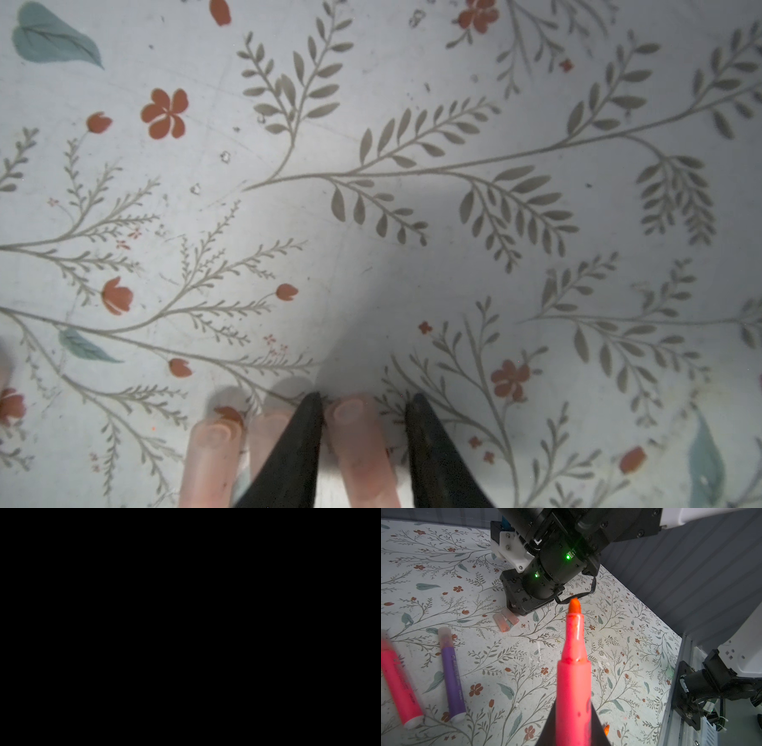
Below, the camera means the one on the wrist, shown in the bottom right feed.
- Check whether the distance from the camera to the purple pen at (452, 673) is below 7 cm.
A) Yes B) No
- B
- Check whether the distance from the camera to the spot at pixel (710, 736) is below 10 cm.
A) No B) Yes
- A
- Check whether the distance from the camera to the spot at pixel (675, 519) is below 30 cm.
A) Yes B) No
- A
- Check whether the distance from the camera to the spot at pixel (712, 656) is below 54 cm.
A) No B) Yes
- B
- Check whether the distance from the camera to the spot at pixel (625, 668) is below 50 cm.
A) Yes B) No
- A
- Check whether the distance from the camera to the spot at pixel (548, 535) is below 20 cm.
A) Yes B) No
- A
